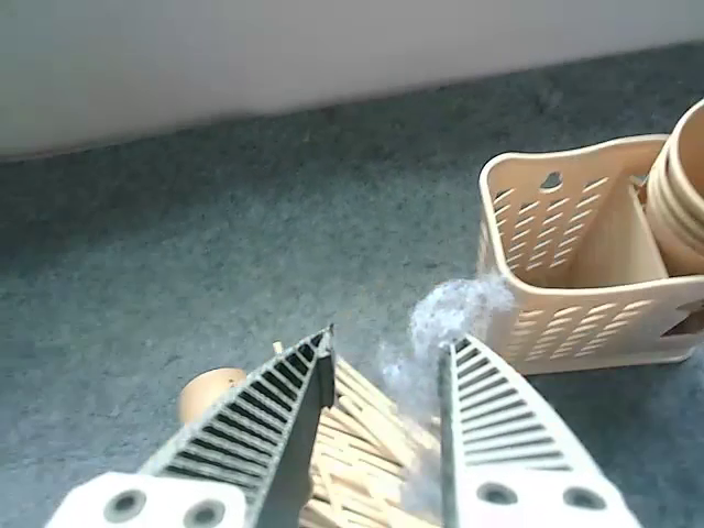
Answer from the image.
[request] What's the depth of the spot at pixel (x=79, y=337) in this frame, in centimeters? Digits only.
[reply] 41.2
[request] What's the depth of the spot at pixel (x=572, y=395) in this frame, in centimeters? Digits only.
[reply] 33.3
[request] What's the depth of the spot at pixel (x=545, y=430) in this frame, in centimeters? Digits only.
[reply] 9.0
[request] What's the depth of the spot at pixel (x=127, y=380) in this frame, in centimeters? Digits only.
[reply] 38.9
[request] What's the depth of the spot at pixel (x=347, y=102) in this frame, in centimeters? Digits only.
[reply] 48.0
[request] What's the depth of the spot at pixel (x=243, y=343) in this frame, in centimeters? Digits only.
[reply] 38.6
